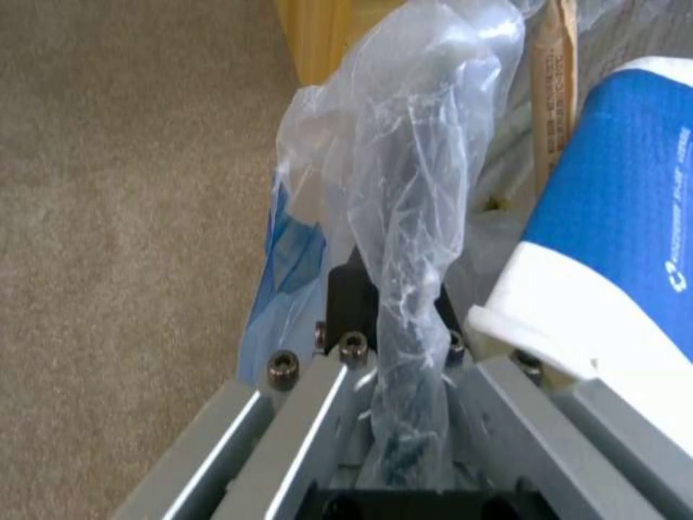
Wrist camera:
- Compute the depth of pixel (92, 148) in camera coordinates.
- ~0.429 metres
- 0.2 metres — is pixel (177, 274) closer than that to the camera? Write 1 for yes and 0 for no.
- 0
